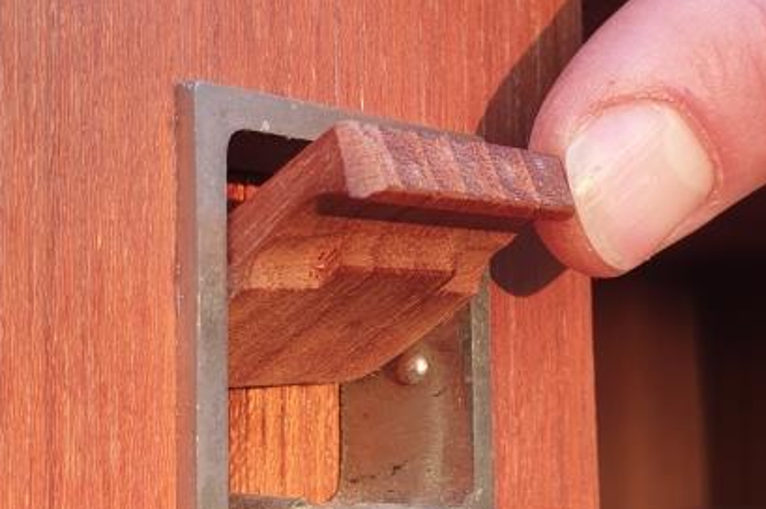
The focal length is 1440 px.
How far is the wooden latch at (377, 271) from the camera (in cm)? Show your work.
Edges: (231, 390), (519, 149)
Real span ≈ 3.8 cm
Span in the image = √((519 - 231)² + (390 - 149)²) = 376 px
Depth = focal length · real span / span in the image = 1440 · 3.8 / 376 = 14.6 cm
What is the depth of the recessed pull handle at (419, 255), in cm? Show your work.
Edges: (232, 389), (523, 149)
Real span ≈ 3.8 cm
Span in the image = √((523 - 232)² + (389 - 149)²) = 377 px
Depth = focal length · real span / span in the image = 1440 · 3.8 / 377 = 14.5 cm
